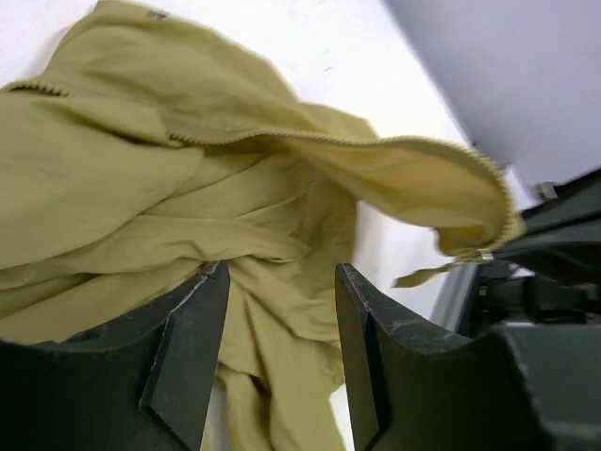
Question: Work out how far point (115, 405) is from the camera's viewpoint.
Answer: ~60 mm

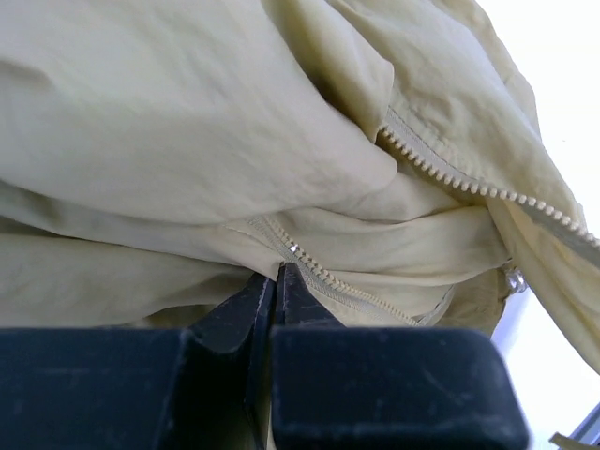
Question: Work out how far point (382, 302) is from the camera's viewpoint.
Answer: ~176 mm

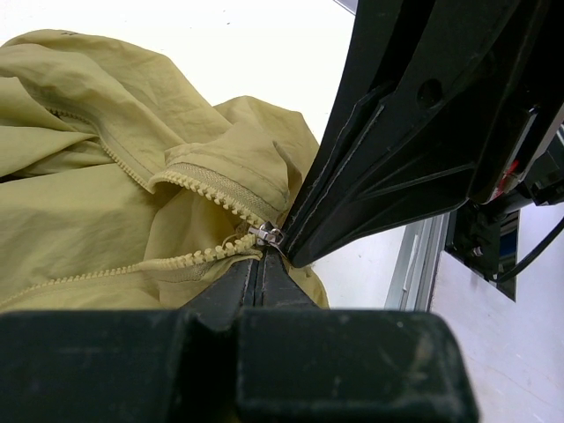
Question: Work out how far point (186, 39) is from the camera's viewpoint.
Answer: ~382 mm

